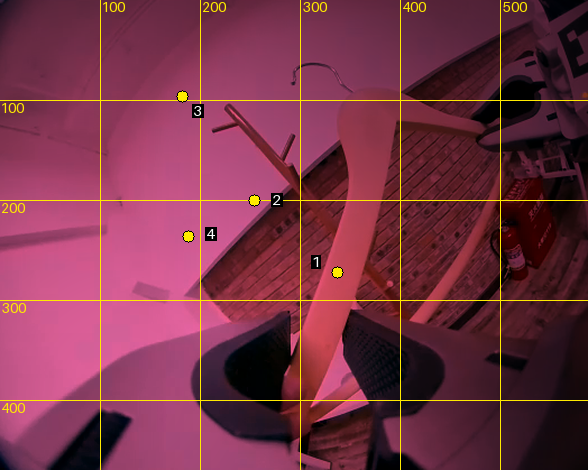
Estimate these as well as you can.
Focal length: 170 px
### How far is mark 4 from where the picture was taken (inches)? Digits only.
35.9

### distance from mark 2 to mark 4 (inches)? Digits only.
18.2

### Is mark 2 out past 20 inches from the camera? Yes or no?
yes

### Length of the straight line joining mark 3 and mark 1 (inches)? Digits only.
55.0

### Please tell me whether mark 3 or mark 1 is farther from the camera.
mark 3

